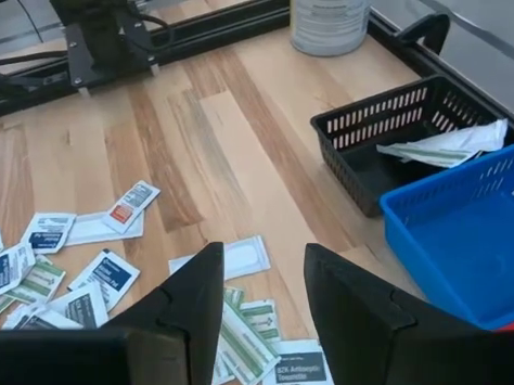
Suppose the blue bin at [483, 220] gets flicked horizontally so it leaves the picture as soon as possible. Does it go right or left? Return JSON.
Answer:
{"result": "right"}
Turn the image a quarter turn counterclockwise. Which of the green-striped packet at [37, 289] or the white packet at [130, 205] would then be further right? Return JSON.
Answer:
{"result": "the green-striped packet"}
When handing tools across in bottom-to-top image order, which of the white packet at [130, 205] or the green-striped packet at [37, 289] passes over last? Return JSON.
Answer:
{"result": "the white packet"}
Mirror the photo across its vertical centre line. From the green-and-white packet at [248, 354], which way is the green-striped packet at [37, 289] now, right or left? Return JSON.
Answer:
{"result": "right"}
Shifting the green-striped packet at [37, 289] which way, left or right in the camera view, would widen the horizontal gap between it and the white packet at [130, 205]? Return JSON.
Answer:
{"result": "left"}
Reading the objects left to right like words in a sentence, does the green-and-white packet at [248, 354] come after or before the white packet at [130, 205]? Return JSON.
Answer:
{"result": "after"}
